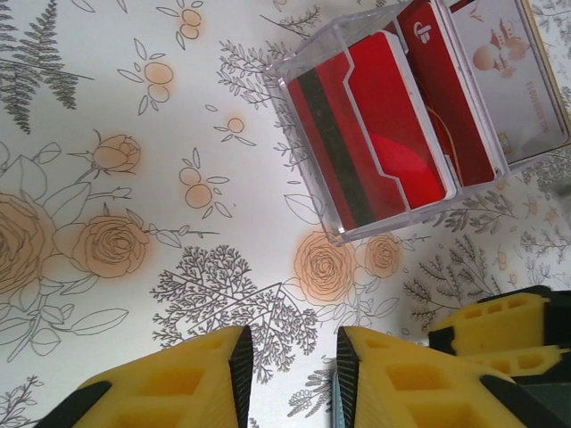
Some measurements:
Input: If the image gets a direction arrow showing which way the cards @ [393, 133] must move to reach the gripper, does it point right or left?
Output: Left
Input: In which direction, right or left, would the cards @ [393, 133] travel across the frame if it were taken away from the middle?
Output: Right
